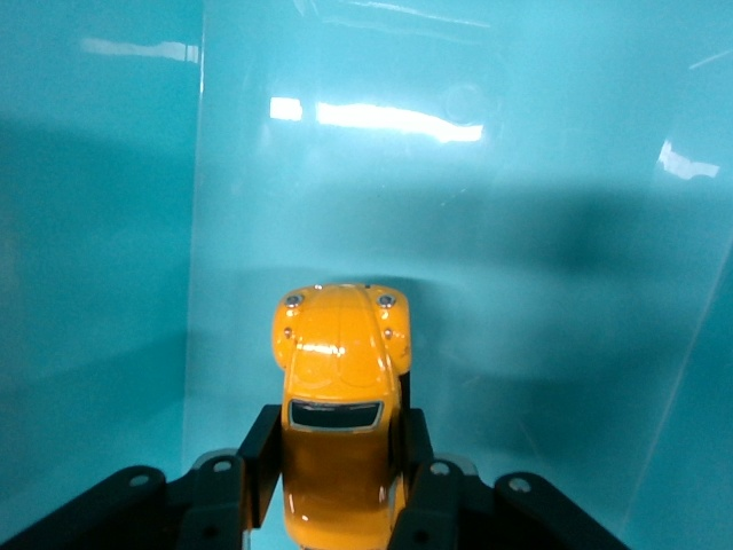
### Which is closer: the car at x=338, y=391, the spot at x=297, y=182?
the car at x=338, y=391

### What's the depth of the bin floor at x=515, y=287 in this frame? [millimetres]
187 millimetres

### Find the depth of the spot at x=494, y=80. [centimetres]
16.9 centimetres

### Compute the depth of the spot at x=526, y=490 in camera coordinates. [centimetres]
10.5 centimetres

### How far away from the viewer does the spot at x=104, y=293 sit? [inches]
6.2 inches

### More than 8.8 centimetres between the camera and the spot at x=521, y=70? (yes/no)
yes

